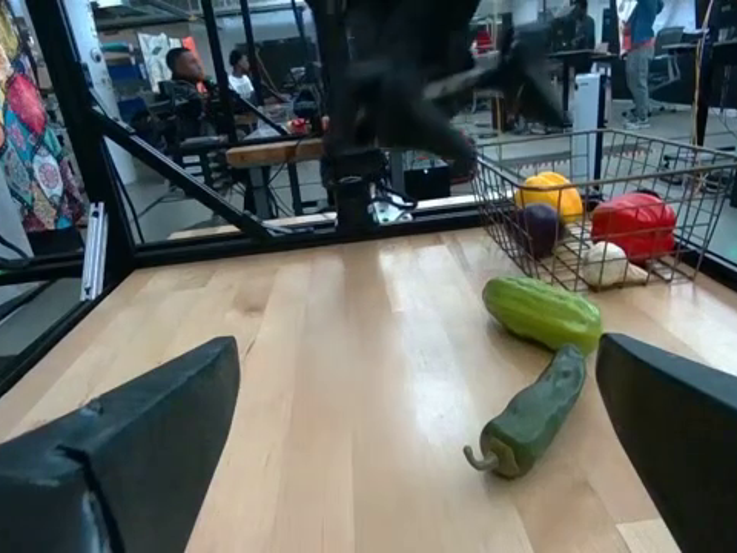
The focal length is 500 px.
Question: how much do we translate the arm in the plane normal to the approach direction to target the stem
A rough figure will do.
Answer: To point right at the stem, I need to shift 62 mm right and 157 mm down.

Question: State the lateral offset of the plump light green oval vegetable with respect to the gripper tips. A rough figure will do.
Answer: The arm's lateral step to align the jaws with the plump light green oval vegetable is 140 mm right.

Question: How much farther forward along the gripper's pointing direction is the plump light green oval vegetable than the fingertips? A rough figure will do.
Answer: Along the tool axis, the plump light green oval vegetable sits beyond the tool tip by 294 mm.

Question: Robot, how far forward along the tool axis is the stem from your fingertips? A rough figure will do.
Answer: The forward offset of the stem from the gripper's fingertips along the gripper's axis is 151 mm.

